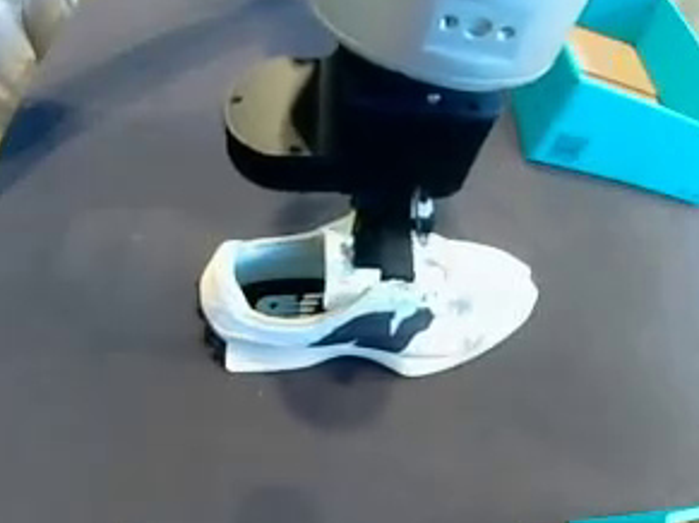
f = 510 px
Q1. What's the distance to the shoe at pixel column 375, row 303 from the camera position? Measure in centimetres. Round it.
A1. about 36 centimetres

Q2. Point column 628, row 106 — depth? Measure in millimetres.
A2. about 475 millimetres

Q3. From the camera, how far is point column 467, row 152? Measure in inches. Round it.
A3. about 8 inches

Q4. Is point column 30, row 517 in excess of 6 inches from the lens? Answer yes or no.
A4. yes

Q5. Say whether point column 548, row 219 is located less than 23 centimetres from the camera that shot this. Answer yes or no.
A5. no

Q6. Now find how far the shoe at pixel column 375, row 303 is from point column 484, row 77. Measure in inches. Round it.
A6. about 9 inches

